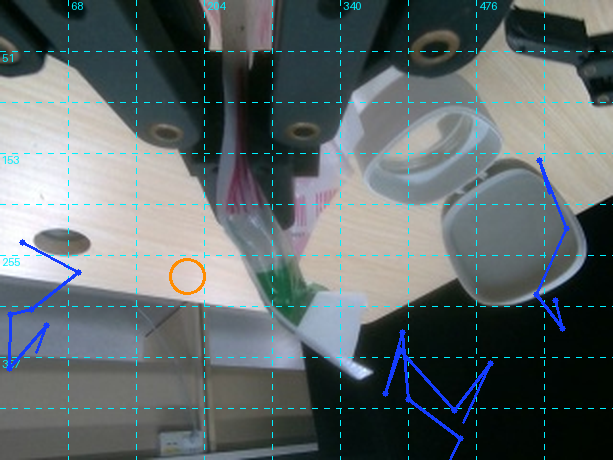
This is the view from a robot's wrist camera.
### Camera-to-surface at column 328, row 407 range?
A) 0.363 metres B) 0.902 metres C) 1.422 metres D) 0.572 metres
C)

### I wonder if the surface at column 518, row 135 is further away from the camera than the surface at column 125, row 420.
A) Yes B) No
B)

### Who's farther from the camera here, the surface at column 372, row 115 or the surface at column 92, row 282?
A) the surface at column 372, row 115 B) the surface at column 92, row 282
B)

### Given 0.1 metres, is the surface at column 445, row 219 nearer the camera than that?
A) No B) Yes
A)

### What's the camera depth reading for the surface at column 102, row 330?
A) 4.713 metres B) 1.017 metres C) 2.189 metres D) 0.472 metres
C)

